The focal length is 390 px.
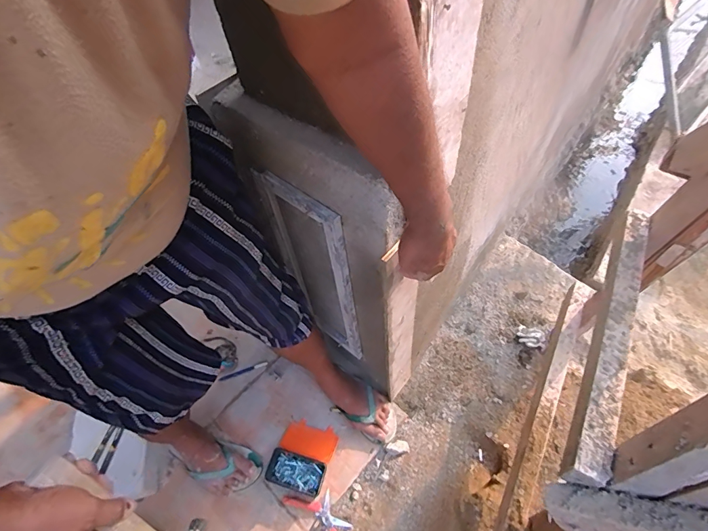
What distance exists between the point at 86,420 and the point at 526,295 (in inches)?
55.87

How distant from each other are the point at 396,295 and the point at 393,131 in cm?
39.2

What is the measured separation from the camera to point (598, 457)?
18.92 inches

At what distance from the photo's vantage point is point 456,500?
3.068 ft

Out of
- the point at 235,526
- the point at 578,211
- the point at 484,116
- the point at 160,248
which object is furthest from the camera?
the point at 578,211

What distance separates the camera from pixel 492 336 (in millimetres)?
1250

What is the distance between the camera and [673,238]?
68.9 cm

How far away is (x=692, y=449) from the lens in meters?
0.373

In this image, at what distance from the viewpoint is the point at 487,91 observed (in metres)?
0.629

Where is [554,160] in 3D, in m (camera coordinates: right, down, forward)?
(0.882, -0.463, 1.736)

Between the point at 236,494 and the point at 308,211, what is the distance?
78.6 centimetres

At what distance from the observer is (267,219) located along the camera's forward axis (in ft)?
2.597

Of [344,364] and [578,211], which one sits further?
[578,211]

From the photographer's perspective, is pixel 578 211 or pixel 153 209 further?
pixel 578 211

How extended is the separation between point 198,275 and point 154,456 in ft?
2.473

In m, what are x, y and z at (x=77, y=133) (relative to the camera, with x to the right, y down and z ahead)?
(-0.133, -0.063, 0.190)

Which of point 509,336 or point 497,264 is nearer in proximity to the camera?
point 509,336

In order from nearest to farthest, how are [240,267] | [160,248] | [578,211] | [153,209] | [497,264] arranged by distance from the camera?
1. [153,209]
2. [160,248]
3. [240,267]
4. [497,264]
5. [578,211]

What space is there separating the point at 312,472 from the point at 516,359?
0.678 meters

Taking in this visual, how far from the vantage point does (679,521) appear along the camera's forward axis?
40.5cm

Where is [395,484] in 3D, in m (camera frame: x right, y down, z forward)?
(0.106, 0.559, 1.008)

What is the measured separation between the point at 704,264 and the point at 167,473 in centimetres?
199.5

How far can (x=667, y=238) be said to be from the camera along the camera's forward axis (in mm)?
697
